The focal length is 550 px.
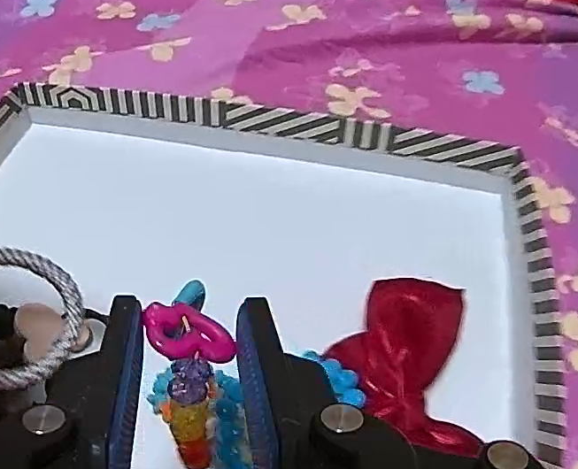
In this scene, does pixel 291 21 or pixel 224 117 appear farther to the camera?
pixel 291 21

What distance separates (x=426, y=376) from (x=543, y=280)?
0.264 feet

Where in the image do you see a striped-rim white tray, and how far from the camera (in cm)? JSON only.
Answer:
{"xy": [263, 116], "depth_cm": 31.8}

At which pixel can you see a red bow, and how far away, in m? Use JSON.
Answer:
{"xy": [404, 346], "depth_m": 0.227}

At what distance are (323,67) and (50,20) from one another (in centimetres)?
27.5

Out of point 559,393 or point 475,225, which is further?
point 475,225

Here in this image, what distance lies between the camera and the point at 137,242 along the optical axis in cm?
28.8

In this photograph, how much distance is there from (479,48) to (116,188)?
343mm

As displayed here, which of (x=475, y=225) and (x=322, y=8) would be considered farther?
(x=322, y=8)

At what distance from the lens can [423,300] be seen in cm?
22.9

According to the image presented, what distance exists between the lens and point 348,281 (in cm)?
28.0

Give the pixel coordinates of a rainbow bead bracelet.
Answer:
[194, 421]

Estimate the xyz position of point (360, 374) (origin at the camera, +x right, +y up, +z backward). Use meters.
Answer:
(0.032, -0.059, -0.225)

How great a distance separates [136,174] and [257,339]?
0.790 ft

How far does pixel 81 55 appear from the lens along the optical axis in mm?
423

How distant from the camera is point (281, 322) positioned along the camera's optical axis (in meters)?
0.26

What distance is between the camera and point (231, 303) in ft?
0.88

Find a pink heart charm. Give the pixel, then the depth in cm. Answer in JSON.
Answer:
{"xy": [188, 337], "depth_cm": 13.0}

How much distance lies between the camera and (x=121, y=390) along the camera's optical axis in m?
0.09

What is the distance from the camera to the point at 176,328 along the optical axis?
13.2 cm

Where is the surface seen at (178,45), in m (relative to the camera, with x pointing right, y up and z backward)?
(-0.084, 0.147, -0.401)
